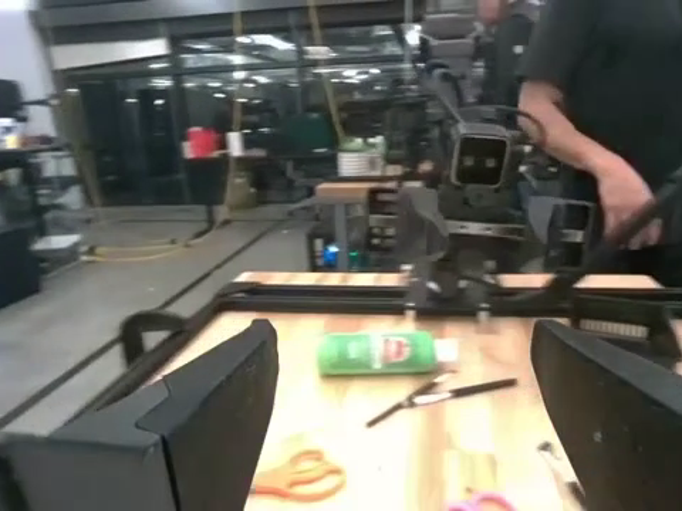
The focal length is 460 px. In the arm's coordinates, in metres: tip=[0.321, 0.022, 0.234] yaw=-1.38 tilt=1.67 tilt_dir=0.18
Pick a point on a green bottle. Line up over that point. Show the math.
Green bottle: pixel (384, 351)
Where the gripper would land: below the image
Error right in the image ≈ -0.004 m
Error up in the image ≈ 0.385 m
Image right, in the arm's axes = (cos(yaw), sin(yaw)) = (cos(-1.38), sin(-1.38)) = (0.190, -0.982)
Image up, in the arm's axes = (-sin(yaw), cos(yaw)) = (0.982, 0.190)
Move = error right × image right + error up × image up = -0.004 × (0.190, -0.982) + 0.385 × (0.982, 0.190) = (0.377, 0.077) m
Goal = tip + move = (0.321, 0.022) + (0.377, 0.077) = (0.698, 0.099) m
Distance to move = √(0.377² + 0.077²) = 0.385 m
Lined up before moving (within 0.02 m)? 0.385 ≥ 0.02, so no
